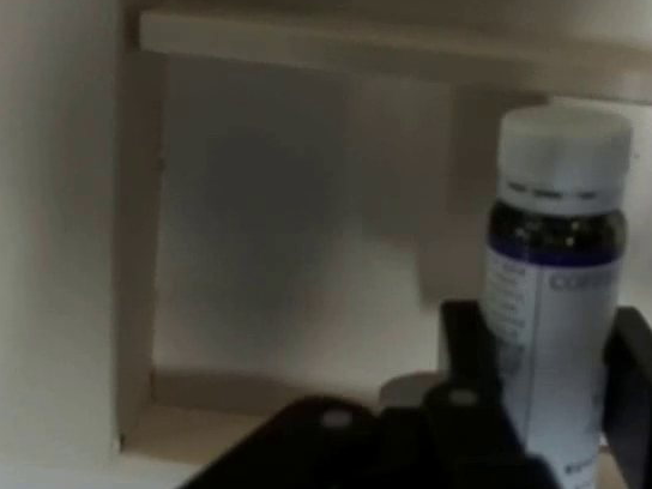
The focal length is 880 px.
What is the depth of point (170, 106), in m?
0.183
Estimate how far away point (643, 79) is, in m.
0.171
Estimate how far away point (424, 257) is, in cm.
19.0
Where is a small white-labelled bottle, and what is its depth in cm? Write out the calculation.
Location: (565, 144)
Opposite edges: (480, 300), (614, 316)
Span in pixels = sqrt((614 - 480)^2 + (316 - 300)^2) = 135 px
Actual span: about 2.3 cm
Depth = focal length * actual span / span in pixels = 880 * 2.3 / 135 = 15.0 cm
